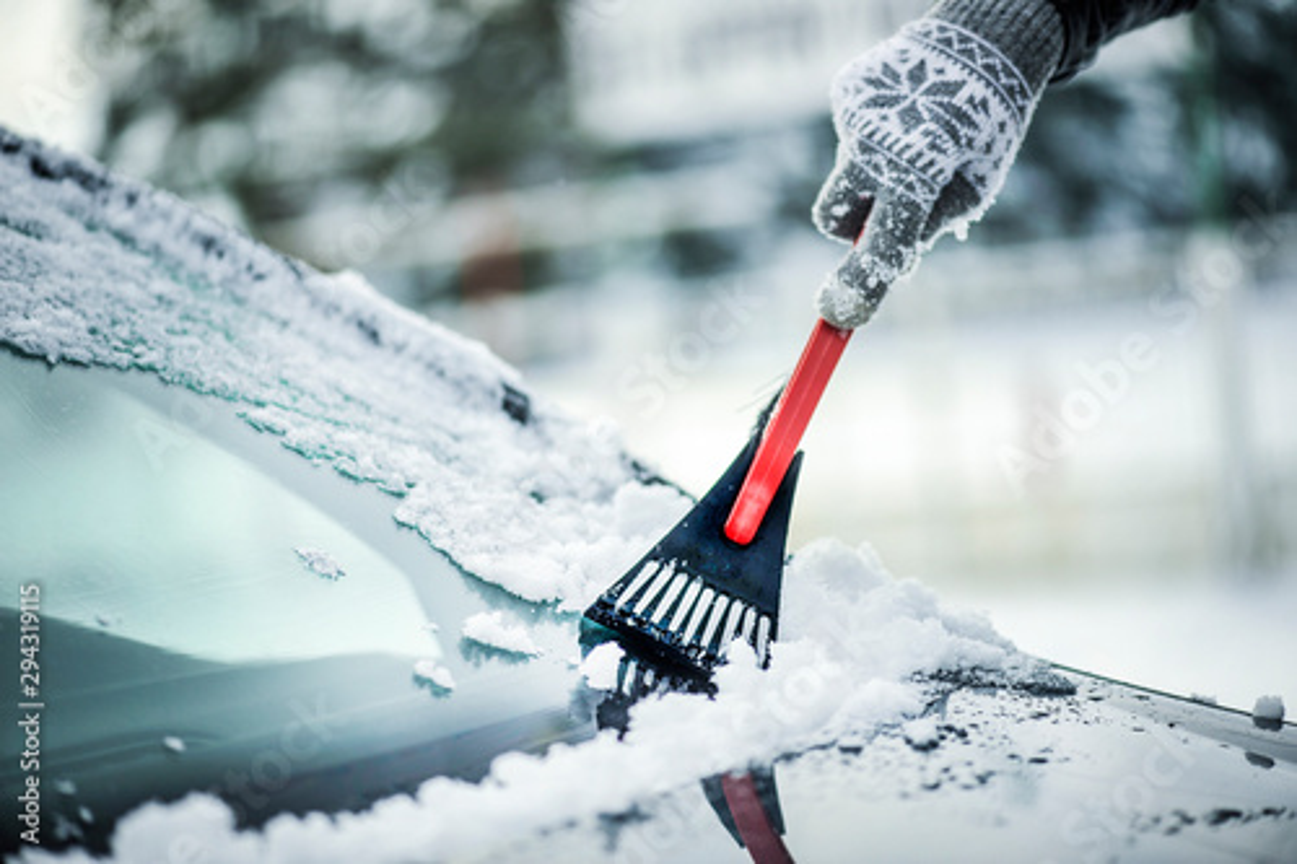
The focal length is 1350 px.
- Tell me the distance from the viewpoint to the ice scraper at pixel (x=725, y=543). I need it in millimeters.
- 677 mm
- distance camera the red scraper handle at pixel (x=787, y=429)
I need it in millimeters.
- 690 mm
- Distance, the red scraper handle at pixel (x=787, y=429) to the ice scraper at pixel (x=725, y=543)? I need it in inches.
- 2.6 in
